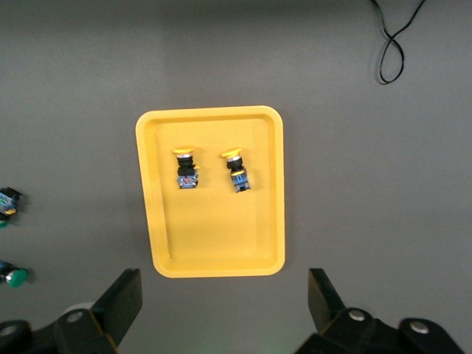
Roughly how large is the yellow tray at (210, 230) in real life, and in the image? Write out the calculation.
Physical size ~ 33.1 cm
Edges: (208, 108), (214, 275)
Size in pixels = sqrt((214 - 208)**2 + (275 - 108)**2) = 167 px
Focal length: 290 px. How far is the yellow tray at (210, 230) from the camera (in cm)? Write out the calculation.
Depth = focal length * physical size / size in pixels = 290 * 33.1 / 167 = 57.5 cm
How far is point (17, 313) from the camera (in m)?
0.65
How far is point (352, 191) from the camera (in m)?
0.56
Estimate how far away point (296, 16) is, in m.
0.49
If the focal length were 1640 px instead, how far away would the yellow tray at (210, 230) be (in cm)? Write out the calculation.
Depth = focal length * physical size / size in pixels = 1640 * 33.1 / 167 = 325.1 cm
